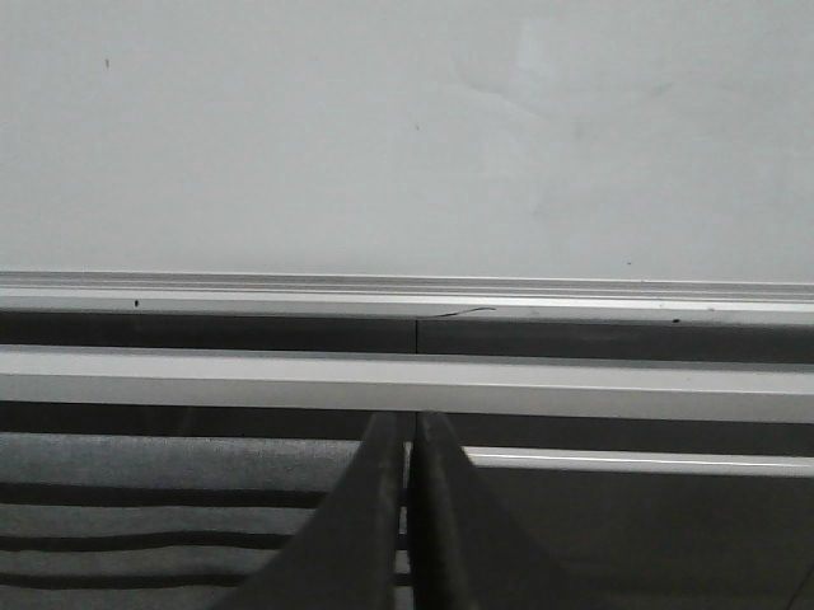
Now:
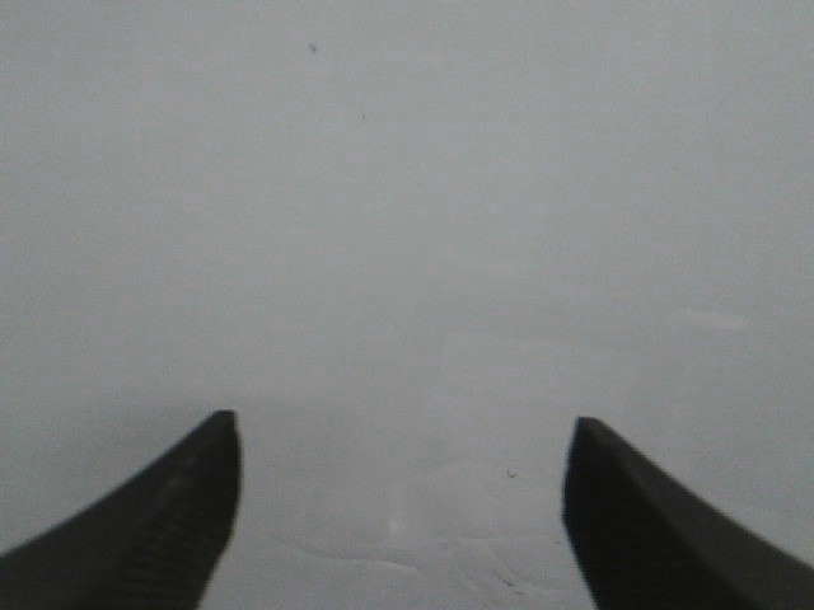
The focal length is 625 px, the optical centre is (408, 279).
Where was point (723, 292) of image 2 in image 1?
out of view
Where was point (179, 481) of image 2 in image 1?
on the gripper
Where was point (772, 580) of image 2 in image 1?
on the gripper
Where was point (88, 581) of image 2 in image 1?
on the gripper
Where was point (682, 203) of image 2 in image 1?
out of view
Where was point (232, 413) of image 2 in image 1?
on the gripper
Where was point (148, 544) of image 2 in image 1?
on the gripper
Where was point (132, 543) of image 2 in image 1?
on the gripper
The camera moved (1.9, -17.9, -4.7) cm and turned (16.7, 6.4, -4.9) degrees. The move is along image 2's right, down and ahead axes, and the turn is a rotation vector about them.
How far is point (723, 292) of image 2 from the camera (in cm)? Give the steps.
Match in image 1: out of view, so can't triangulate
Depth: about 22.0 cm
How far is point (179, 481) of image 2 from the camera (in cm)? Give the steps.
Match in image 1: it moves with the camera, so can't triangulate
Depth: about 8.6 cm
